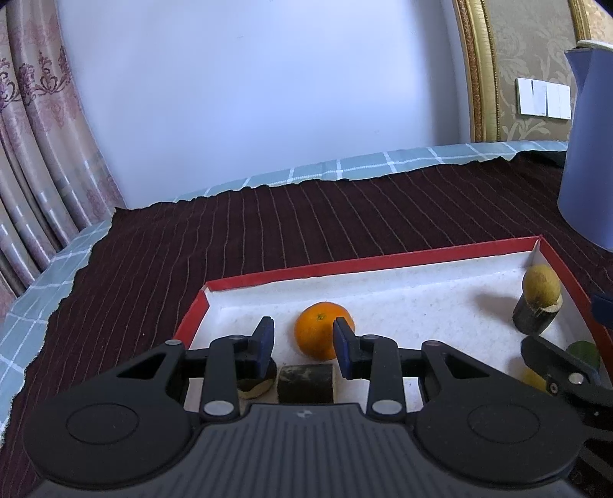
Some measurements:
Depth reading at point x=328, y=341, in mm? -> 183
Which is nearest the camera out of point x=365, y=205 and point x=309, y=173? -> point x=365, y=205
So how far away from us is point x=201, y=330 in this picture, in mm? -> 230
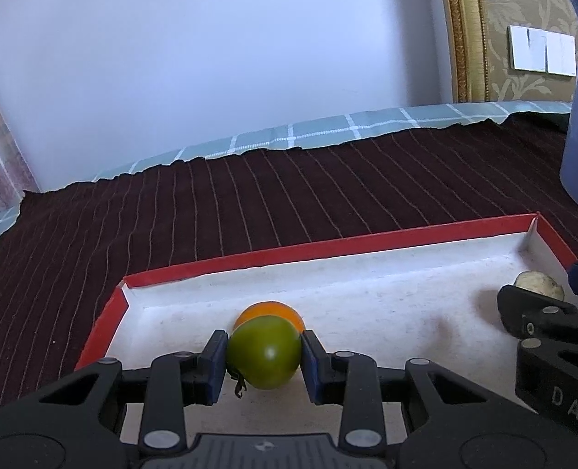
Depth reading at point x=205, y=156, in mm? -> 483
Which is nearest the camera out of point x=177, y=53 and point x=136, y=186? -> point x=136, y=186
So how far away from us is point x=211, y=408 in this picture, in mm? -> 174
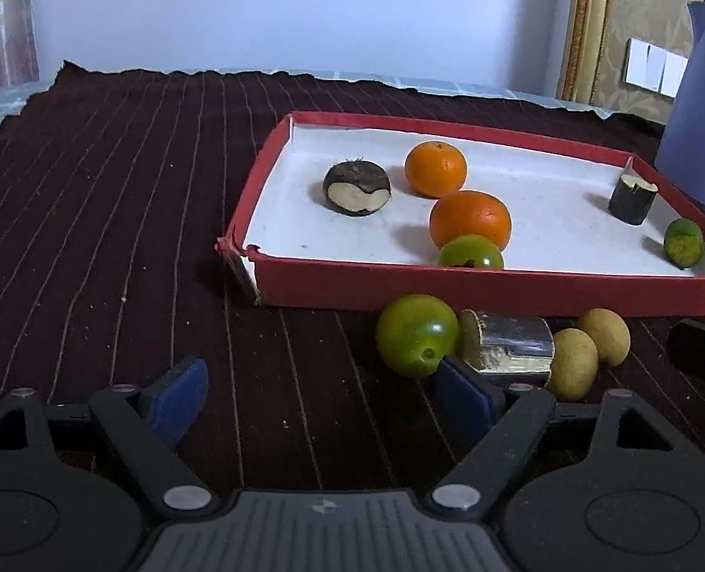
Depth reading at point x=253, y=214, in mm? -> 229
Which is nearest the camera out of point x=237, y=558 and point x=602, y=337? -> point x=237, y=558
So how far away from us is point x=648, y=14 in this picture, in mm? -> 607
